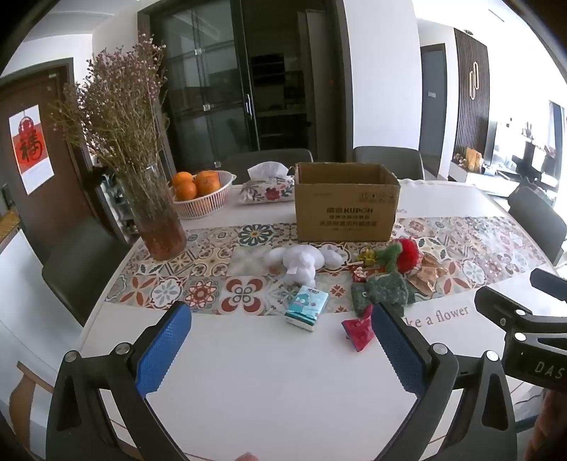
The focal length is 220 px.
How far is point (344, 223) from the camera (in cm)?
47.8
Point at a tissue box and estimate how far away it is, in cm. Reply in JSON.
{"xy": [308, 304], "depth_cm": 35.6}
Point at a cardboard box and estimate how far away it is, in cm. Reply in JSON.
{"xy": [343, 202], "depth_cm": 44.3}
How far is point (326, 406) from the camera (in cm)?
24.0
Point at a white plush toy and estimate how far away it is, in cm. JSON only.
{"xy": [302, 260], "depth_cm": 39.1}
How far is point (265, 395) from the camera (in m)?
0.264
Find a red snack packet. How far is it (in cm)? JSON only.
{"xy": [359, 328], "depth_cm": 30.8}
